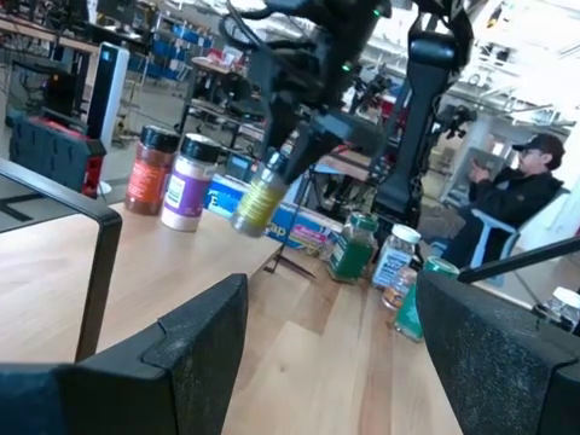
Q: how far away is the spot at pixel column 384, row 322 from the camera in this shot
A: ~542 millimetres
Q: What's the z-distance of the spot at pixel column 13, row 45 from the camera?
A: ~3378 millimetres
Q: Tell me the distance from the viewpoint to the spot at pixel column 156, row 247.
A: ~417 millimetres
